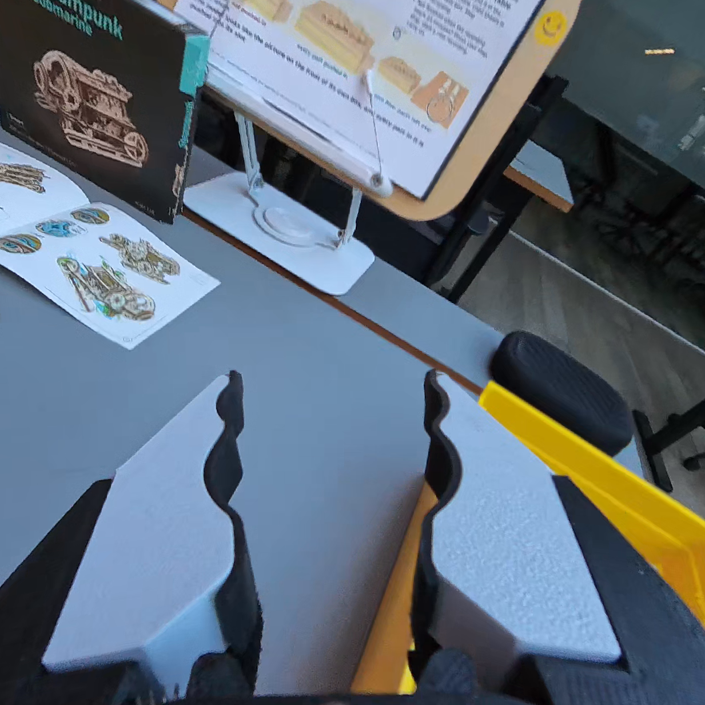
Tell me the distance between pixel <210, 278> and pixel <476, 142>. (Unit: centimetres) Answer in a sentence. The actual distance between pixel <210, 278> and pixel <476, 142> is close to 28.0 centimeters.
Pixel <360, 383> and pixel <201, 158>: distance in centimetres? Answer in a sentence. The distance from pixel <360, 383> to pixel <201, 158> is 41.6 centimeters.
what depth is pixel <210, 278> at
(Unit: centimetres) Answer in a sentence. The depth at pixel <210, 278> is 46.8 centimeters.
